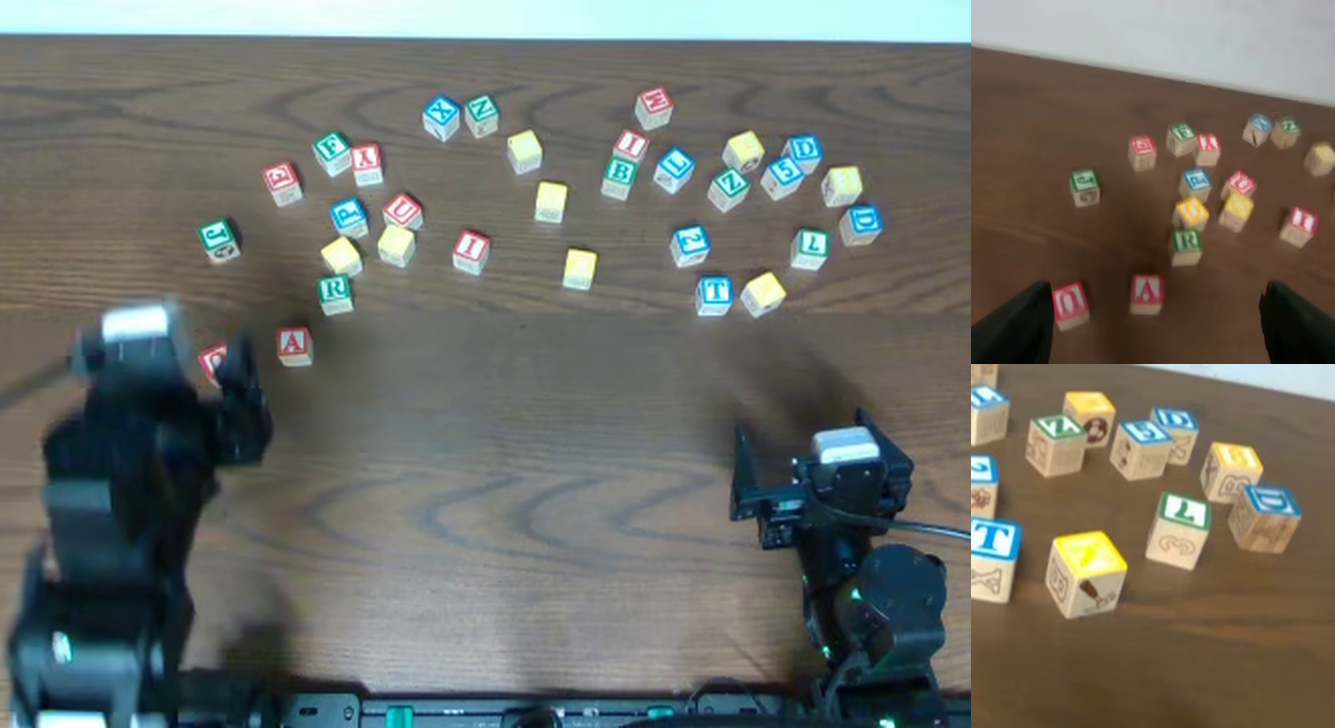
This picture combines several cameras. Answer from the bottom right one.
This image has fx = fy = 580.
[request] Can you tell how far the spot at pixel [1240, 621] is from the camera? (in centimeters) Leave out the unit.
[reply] 32.8
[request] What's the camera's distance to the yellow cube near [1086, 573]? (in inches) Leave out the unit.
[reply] 11.0
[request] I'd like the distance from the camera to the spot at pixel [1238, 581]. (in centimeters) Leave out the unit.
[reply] 35.4
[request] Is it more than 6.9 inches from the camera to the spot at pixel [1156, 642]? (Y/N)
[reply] Y
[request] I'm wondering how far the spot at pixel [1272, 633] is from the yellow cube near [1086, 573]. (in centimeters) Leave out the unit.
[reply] 11.0
